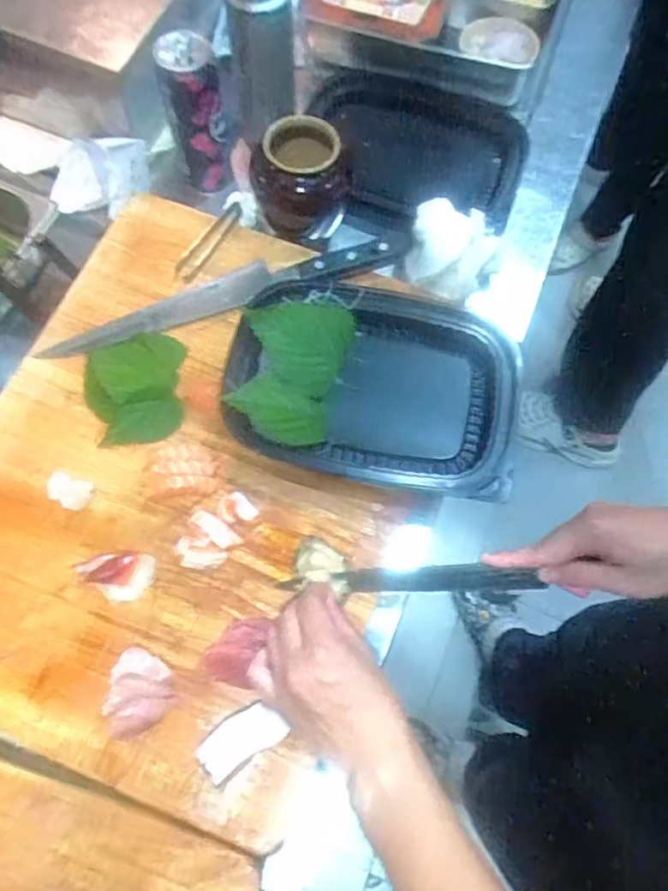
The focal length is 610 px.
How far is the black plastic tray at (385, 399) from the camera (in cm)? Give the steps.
Edge pixels: (226, 358), (516, 413)
Real span across the view ≈ 26.4 cm
Apparent span = √((516 - 226)² + (413 - 358)²) = 295 px
Depth = focal length × real span / apparent span = 610 × 26.4 / 295 = 54.6 cm
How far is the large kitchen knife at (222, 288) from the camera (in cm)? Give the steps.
Edge pixels: (38, 353), (409, 243)
Real span across the view ≈ 36.7 cm
Apparent span = √((409 - 38)² + (353 - 243)²) = 387 px
Depth = focal length × real span / apparent span = 610 × 36.7 / 387 = 57.8 cm
